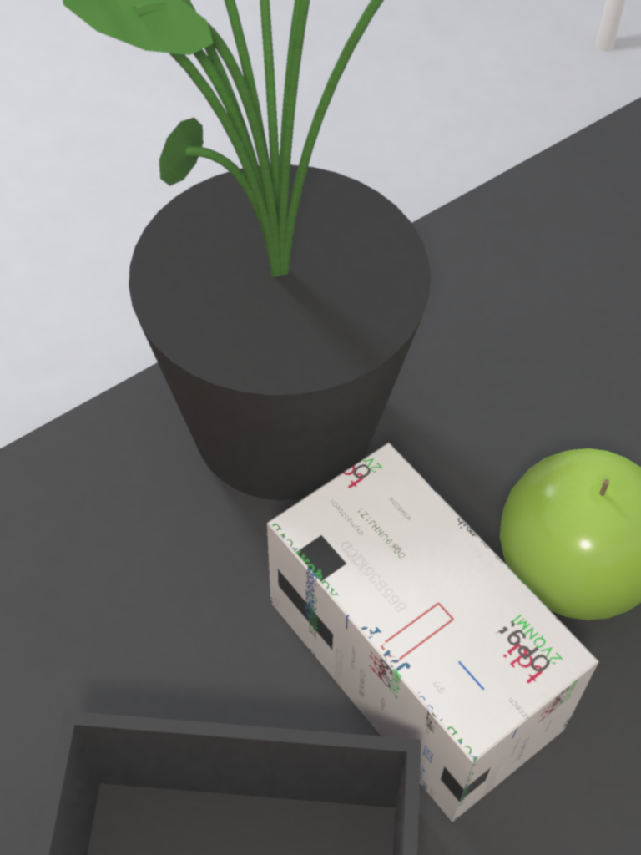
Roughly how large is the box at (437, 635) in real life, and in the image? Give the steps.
Real size: about 14.9 cm
Edges: (317, 490), (535, 753)
Size in the image = sqrt((535 - 317)^2 + (753 - 490)^2) = 342 px
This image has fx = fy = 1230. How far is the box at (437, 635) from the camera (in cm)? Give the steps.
Depth = focal length * real size / size in the image = 1230 * 14.9 / 342 = 53.6 cm
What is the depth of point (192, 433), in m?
0.604
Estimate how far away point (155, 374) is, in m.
0.664
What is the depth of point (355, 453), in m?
0.606
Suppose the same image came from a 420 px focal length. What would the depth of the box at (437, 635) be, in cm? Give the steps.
Depth = focal length * real size / size in the image = 420 * 14.9 / 342 = 18.3 cm
